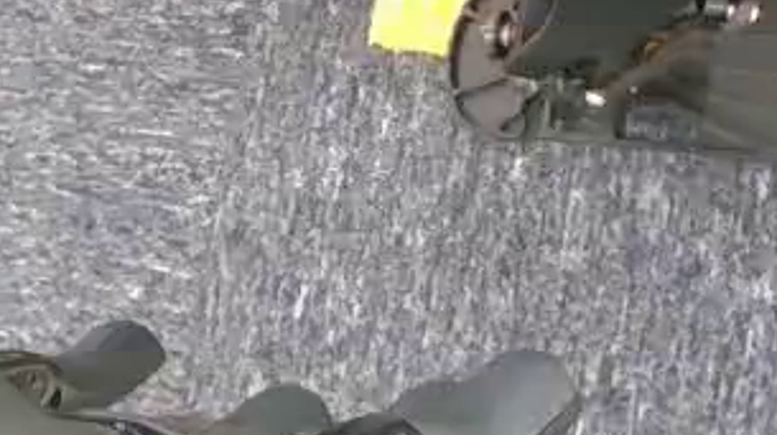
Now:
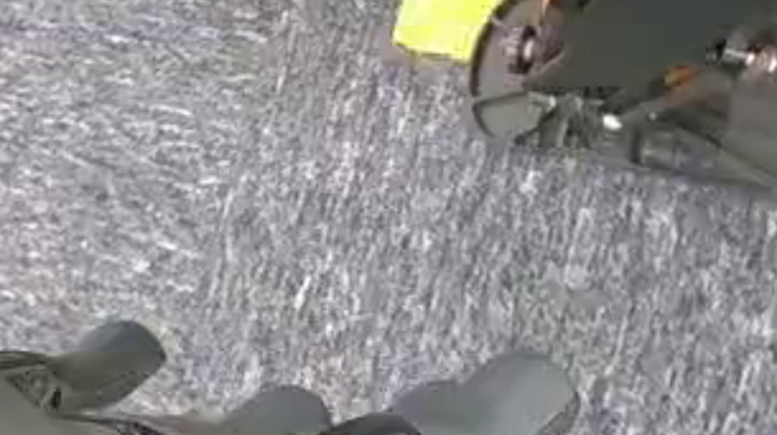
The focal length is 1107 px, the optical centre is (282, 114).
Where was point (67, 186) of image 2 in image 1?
[54, 219]
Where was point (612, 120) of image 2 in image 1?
[595, 97]
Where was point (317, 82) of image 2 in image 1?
[297, 90]
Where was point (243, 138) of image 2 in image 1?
[227, 153]
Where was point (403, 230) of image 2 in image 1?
[396, 229]
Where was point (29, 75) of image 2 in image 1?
[6, 111]
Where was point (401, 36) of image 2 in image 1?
[377, 37]
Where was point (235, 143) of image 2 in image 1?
[220, 159]
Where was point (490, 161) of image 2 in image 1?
[477, 152]
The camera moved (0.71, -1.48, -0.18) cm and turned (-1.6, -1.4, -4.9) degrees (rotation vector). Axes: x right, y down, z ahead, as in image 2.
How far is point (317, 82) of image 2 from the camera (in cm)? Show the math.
Same point in image 1: (297, 90)
Lens distortion: small
Without the rotation = (297, 90) rotated by (1.6, 1.4, 4.9) degrees = (327, 62)
Parallax in y = 62 − 82 = -20 px
Pixels from centre = 62 − 114 = -52 px
Depth = (focal length × move down − pixels from centre × move ahead) ÷ parallax = (1107 × (-1.48) − (-52) × (-0.18)) ÷ (-20) = (-1638.36 − 9.36) ÷ (-20) = -1647.72 ÷ (-20) = 82.4 cm
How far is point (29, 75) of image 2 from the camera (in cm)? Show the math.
Same point in image 1: (6, 111)
Lens distortion: small
Without the rotation = (6, 111) rotated by (1.6, 1.4, 4.9) degrees = (37, 58)
Parallax in y = 58 − 75 = -17 px
Pixels from centre = 58 − 114 = -56 px
Depth = (focal length × move down − pixels from centre × move ahead) ÷ parallax = (1107 × (-1.48) − (-56) × (-0.18)) ÷ (-17) = (-1638.36 − 10.08) ÷ (-17) = -1648.44 ÷ (-17) = 97.0 cm
